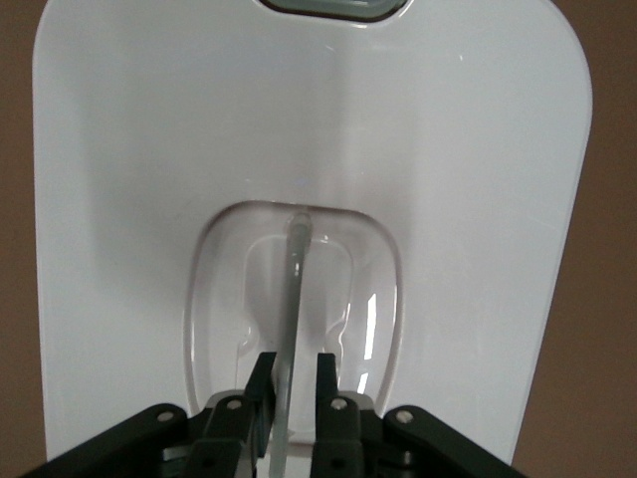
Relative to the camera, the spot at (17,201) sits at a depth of 16.3 cm.
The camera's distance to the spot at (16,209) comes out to 16.3 cm.
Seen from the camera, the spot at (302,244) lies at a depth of 16.1 cm.
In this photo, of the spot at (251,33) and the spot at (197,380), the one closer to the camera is the spot at (251,33).
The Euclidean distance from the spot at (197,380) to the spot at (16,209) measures 10.8 cm.
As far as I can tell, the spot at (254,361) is 17.3 cm from the camera.
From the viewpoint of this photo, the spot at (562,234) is 16.8 cm away.
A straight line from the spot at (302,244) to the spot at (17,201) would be 12.3 cm long.
